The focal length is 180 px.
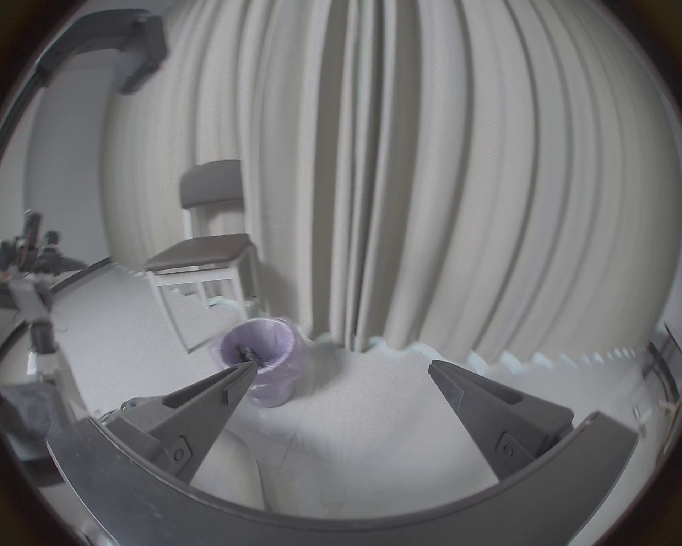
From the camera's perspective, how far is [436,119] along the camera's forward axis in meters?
0.39

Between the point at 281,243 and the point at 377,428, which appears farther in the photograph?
the point at 281,243

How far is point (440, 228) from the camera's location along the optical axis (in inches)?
20.59

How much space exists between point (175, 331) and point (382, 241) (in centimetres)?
89.5

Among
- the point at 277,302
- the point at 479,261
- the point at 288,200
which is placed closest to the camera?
the point at 479,261

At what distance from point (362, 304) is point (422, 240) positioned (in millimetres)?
295

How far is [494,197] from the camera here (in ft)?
1.38

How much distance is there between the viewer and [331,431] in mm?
456

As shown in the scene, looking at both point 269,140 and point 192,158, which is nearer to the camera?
point 269,140

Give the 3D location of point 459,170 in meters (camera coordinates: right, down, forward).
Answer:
(0.356, -0.309, 0.438)

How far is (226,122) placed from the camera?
2.068 ft

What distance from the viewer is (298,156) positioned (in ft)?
1.90

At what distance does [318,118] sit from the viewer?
0.44 meters

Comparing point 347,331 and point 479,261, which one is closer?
point 479,261

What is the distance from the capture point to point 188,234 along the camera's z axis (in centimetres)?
76.1

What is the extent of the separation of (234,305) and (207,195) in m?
0.62

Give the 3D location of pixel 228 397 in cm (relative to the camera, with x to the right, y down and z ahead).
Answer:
(-4.7, 5.2, 6.0)

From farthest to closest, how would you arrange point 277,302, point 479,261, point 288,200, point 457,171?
1. point 277,302
2. point 288,200
3. point 479,261
4. point 457,171

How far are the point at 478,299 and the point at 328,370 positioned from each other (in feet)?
2.05

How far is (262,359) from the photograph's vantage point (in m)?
0.56

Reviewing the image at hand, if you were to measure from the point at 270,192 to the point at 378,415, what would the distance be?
0.85 metres

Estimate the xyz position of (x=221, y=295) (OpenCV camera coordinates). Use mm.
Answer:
(-749, 132, 1038)

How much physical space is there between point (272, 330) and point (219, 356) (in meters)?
0.19
